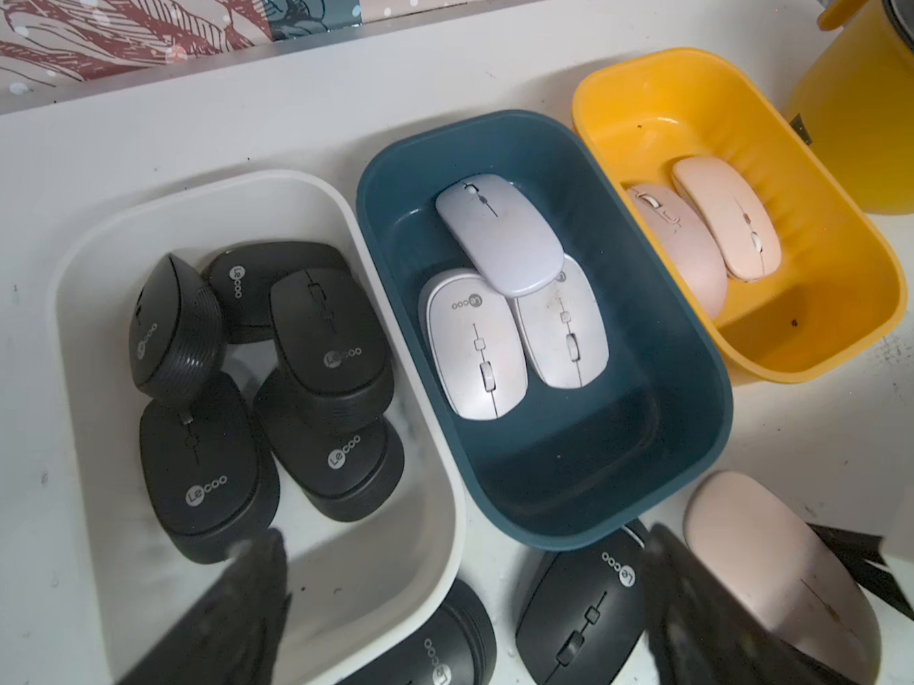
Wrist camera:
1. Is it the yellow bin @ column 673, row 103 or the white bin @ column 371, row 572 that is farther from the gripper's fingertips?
The yellow bin.
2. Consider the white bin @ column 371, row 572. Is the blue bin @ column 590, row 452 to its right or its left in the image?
Right.
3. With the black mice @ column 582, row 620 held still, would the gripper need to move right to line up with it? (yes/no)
Yes.
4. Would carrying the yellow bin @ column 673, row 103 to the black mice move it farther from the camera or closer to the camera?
Closer.
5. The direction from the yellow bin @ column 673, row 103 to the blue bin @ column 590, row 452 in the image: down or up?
Down.
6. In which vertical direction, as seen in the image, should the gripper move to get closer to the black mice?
Down.
